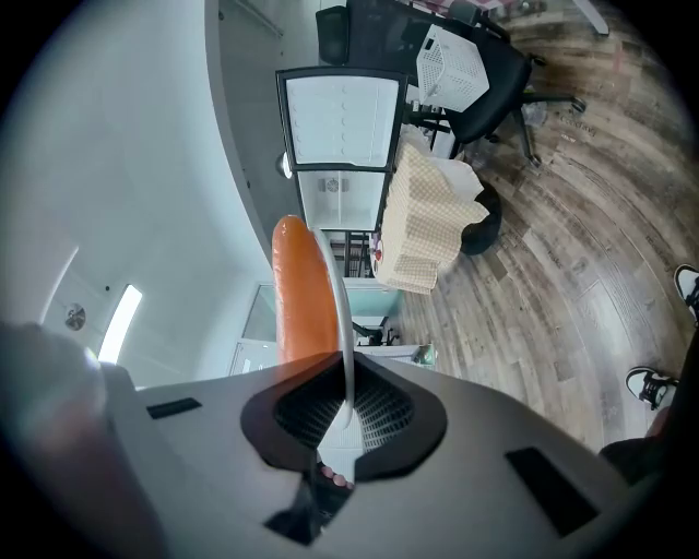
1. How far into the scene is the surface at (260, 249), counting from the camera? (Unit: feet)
The depth of the surface at (260, 249) is 6.6 feet.
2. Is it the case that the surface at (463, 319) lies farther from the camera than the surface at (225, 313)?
no
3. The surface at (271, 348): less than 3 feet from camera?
no
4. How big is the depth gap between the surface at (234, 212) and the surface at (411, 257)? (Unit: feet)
The surface at (234, 212) is more remote from the camera than the surface at (411, 257) by 2.9 feet.
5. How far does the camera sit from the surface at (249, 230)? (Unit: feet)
The distance from the camera to the surface at (249, 230) is 5.8 feet.
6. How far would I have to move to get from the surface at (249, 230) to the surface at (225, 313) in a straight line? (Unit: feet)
The distance separating the surface at (249, 230) and the surface at (225, 313) is roughly 4.0 feet.
